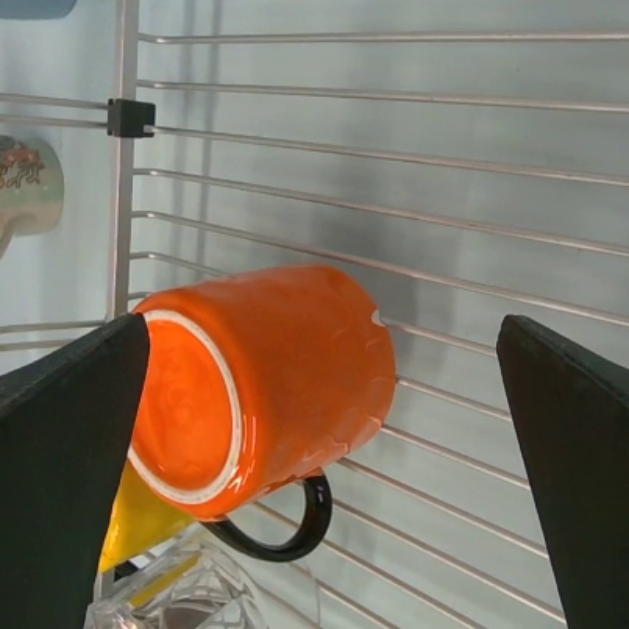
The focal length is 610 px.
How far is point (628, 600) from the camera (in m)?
0.088
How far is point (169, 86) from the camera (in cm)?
38.4
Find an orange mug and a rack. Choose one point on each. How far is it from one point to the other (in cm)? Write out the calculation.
Orange mug: pixel (273, 367), depth: about 20.4 cm
Rack: pixel (540, 117), depth: about 25.7 cm
Offset in the image plane: about 14.4 cm
Depth offset = 25.7 - 20.4 = 5.3 cm
Total distance = sqrt(offset in the image plane^2 + depth offset^2) = sqrt(14.4^2 + 5.3^2) = 15.3 cm
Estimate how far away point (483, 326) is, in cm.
28.1
